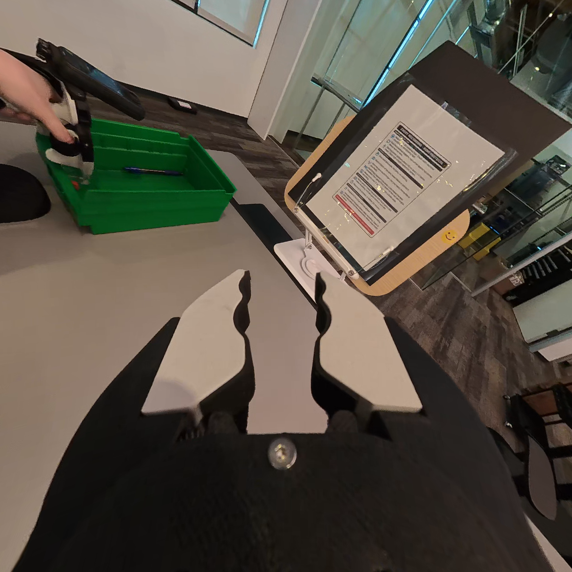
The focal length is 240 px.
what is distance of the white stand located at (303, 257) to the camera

68.6cm

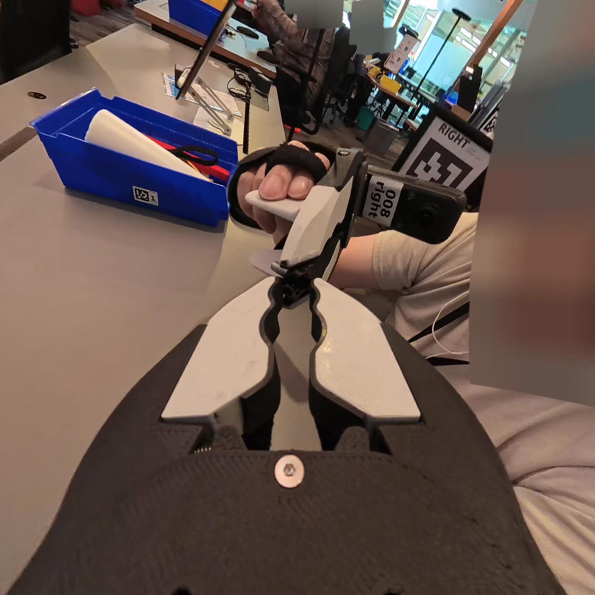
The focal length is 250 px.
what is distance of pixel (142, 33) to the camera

123.0cm

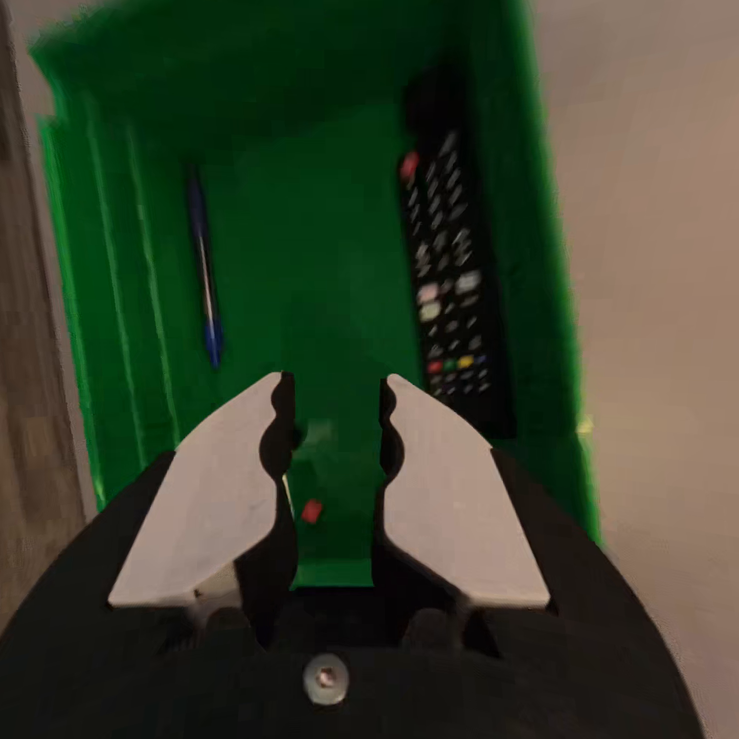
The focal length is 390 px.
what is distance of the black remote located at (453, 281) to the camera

22.3cm

